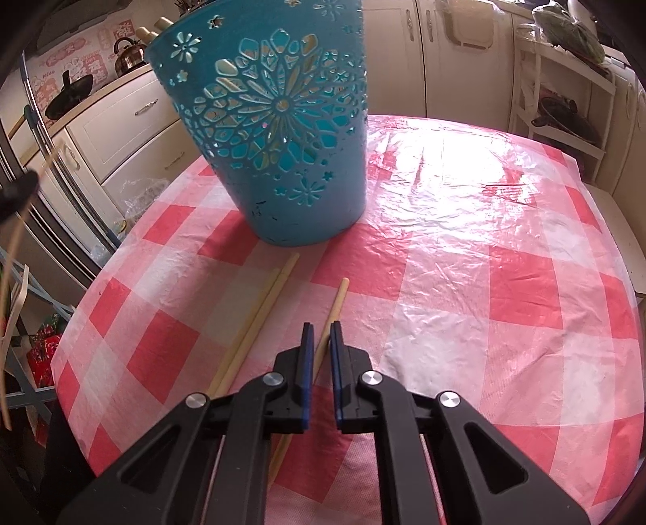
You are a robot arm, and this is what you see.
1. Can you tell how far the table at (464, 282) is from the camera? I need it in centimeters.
13.1 cm
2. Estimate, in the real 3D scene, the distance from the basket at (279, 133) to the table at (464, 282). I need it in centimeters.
13.0 cm
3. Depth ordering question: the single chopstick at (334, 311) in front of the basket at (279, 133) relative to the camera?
no
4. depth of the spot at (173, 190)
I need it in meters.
0.275 m
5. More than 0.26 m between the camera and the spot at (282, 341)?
no
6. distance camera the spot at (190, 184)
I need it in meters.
0.276 m
